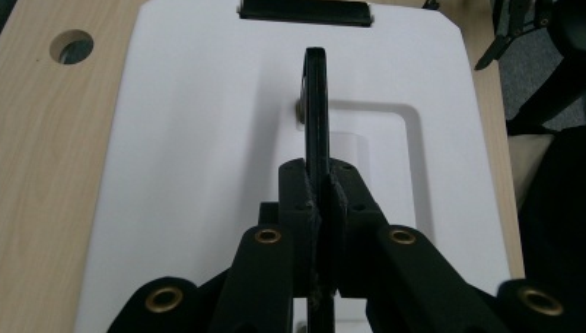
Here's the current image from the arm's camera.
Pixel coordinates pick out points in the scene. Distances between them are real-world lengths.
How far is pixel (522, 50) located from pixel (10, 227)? ~1.509 m.
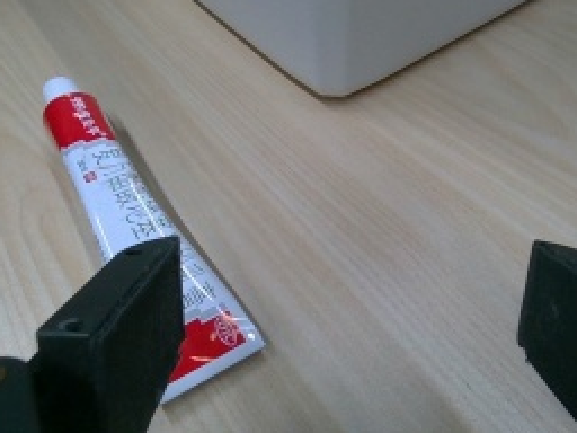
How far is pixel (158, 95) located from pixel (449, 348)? ~0.152 m.
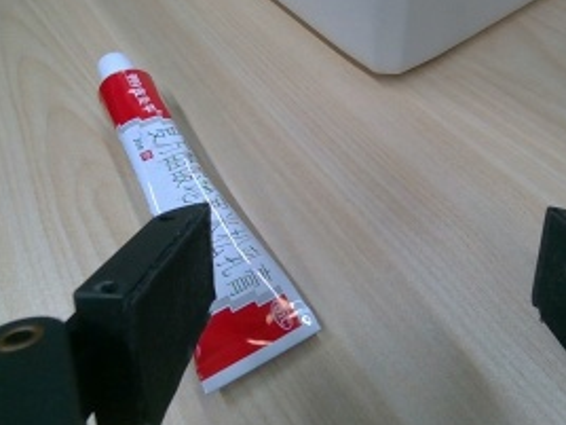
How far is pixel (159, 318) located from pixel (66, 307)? ~0.089 m.
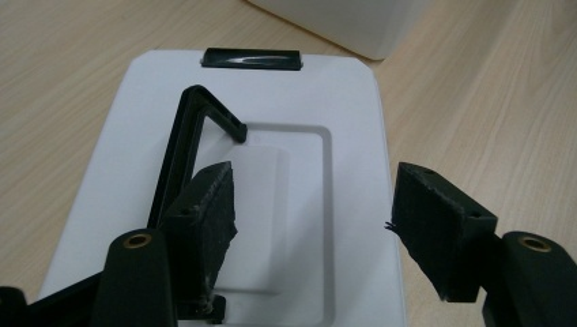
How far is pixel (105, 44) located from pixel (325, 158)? ~0.217 m.
